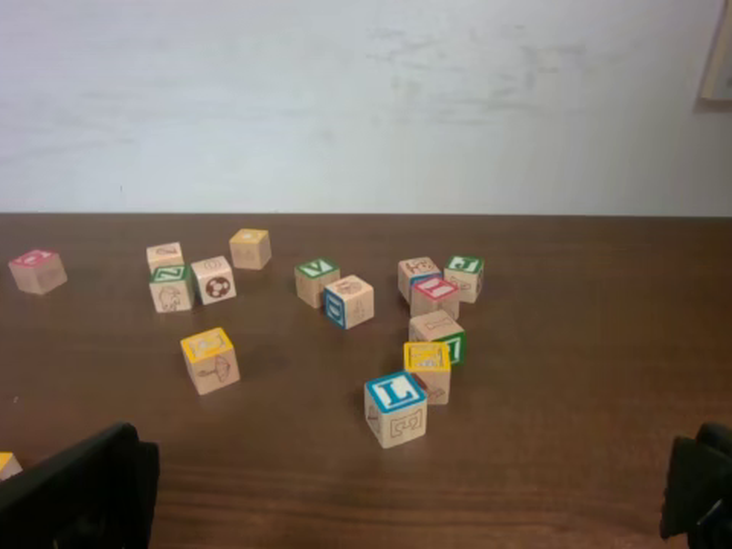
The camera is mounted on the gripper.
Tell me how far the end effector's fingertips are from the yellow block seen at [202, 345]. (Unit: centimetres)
Around 28.4 centimetres.
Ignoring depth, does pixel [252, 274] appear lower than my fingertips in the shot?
No.
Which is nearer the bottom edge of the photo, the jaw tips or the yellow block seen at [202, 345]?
The jaw tips.
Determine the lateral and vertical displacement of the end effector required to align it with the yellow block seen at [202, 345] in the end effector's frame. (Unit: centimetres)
Left by 13.1 centimetres, down by 11.9 centimetres.
